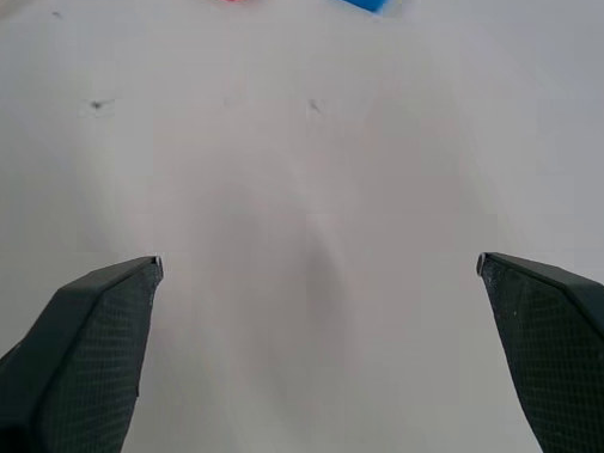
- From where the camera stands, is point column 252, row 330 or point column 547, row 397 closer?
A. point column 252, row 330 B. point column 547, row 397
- B
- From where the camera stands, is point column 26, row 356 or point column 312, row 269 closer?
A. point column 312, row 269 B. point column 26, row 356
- B
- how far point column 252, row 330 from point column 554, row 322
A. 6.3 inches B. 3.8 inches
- B
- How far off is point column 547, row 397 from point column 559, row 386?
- 0.2 inches
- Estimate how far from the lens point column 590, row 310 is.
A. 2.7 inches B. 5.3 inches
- A
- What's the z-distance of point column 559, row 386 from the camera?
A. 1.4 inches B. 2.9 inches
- B
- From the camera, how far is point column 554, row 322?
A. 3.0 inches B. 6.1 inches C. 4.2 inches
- A
